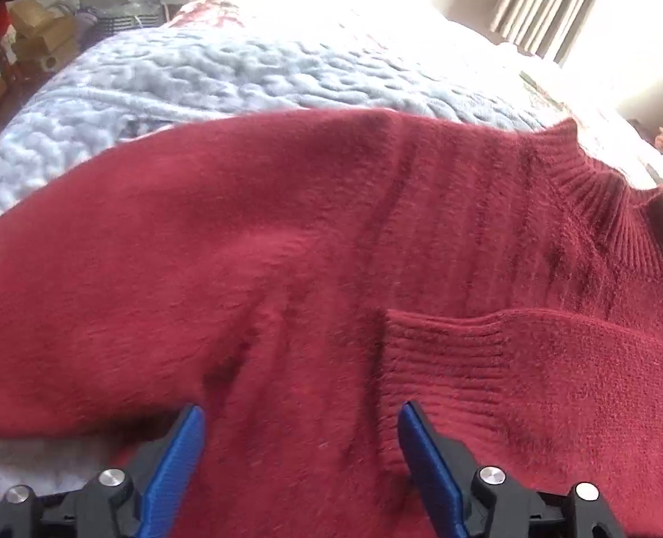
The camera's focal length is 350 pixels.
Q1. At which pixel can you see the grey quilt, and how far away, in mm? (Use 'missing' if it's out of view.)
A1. 198,73, 222mm

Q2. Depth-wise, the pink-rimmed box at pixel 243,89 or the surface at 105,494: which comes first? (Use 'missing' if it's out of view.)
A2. missing

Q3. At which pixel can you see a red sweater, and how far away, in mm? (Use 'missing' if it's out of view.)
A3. 313,279, 162mm

